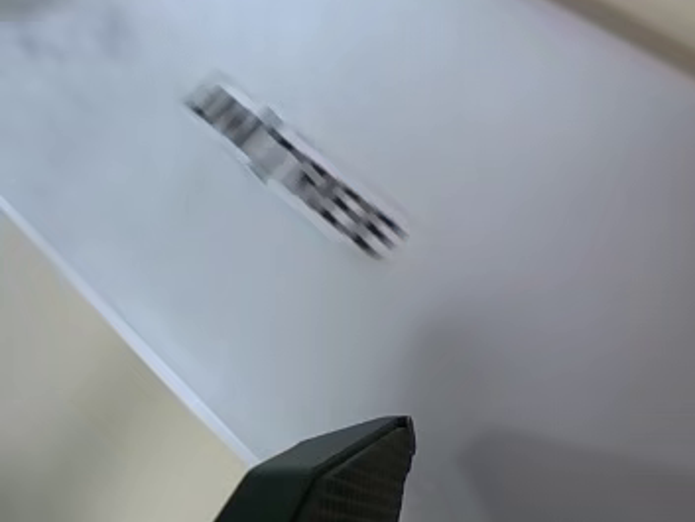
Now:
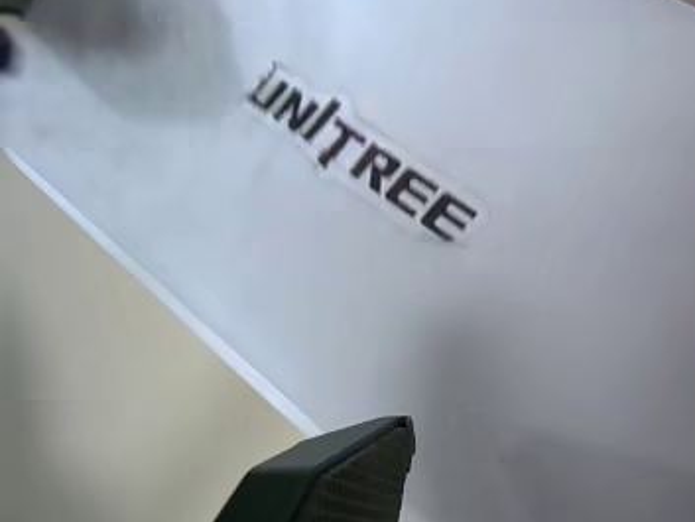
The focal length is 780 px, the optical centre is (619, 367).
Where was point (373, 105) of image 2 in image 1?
[308, 117]
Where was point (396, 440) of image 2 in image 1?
on the gripper
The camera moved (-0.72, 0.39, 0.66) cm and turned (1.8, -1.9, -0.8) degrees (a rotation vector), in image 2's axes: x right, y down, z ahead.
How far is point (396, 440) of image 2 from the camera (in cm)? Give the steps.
Match in image 1: it moves with the camera, so can't triangulate
Estimated depth ≈ 9.4 cm
